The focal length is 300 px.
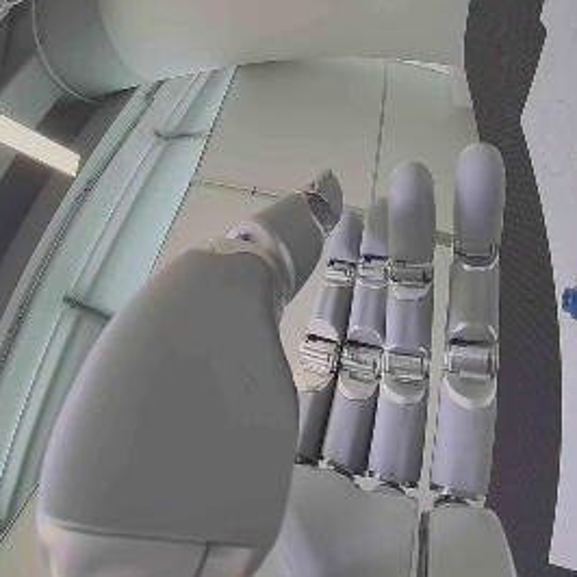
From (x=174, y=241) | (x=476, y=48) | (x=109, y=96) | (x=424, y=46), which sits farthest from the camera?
(x=109, y=96)

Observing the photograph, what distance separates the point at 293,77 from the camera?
160.2 cm

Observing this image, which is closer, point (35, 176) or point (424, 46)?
point (424, 46)

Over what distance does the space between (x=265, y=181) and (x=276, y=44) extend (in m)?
0.52

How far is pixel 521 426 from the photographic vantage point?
0.27 metres

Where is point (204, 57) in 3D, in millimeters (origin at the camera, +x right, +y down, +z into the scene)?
(-405, -938, 1283)

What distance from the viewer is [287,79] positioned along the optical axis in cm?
160.2

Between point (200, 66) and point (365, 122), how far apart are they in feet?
2.90

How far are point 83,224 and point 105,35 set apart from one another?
975mm

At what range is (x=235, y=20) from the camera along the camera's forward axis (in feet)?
3.59

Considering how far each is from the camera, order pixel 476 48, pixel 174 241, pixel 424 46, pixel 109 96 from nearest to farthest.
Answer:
pixel 476 48
pixel 424 46
pixel 174 241
pixel 109 96

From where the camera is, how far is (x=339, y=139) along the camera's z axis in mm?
1400

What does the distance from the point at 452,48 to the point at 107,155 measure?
79.74 inches

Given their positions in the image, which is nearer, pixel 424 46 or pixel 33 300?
pixel 424 46

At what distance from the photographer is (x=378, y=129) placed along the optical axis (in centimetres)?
140.0

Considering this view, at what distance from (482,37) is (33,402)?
2.44 m

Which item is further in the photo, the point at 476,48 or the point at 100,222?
the point at 100,222

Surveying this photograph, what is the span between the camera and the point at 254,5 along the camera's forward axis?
1022 mm

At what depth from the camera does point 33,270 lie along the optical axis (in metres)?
1.36

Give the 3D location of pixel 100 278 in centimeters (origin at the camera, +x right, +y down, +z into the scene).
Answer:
(-123.4, -5.5, 170.5)

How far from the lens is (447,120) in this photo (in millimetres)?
1384

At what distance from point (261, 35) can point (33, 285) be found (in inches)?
67.47

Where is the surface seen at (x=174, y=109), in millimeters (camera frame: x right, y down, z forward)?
(-903, -1168, 2114)
